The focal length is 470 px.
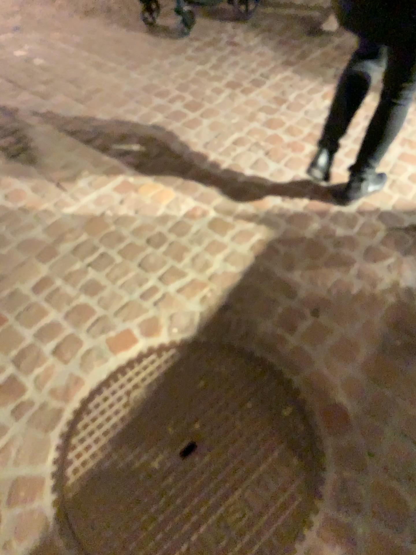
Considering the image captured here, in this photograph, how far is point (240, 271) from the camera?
1722mm

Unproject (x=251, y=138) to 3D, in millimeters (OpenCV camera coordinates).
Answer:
(221, -663, 2340)

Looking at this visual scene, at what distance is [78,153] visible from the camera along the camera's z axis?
7.56ft

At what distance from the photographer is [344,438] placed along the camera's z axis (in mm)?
1271

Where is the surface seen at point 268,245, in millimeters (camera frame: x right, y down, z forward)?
(238, -103, 1809)

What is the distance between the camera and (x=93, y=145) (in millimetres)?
2350

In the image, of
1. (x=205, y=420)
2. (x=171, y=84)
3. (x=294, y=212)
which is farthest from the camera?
(x=171, y=84)

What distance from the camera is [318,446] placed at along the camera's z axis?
126 centimetres

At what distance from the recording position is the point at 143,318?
1.60 metres

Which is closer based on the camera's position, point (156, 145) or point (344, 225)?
point (344, 225)

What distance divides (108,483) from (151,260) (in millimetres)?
820

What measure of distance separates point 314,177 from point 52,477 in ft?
4.55

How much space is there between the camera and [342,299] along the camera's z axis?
161 cm

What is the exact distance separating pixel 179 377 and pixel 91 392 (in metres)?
0.27

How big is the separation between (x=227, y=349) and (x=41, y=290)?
2.40ft

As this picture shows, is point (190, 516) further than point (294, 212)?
No

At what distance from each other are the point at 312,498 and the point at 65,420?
0.71m

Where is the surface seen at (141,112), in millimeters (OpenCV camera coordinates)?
(-360, -863, 2547)

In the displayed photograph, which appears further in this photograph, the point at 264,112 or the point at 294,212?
the point at 264,112

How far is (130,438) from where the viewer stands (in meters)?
1.31

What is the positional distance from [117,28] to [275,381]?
2.87 metres

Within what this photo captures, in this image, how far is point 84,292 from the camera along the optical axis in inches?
66.8

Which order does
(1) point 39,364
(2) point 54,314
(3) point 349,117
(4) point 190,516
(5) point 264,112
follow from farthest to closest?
(5) point 264,112 → (3) point 349,117 → (2) point 54,314 → (1) point 39,364 → (4) point 190,516
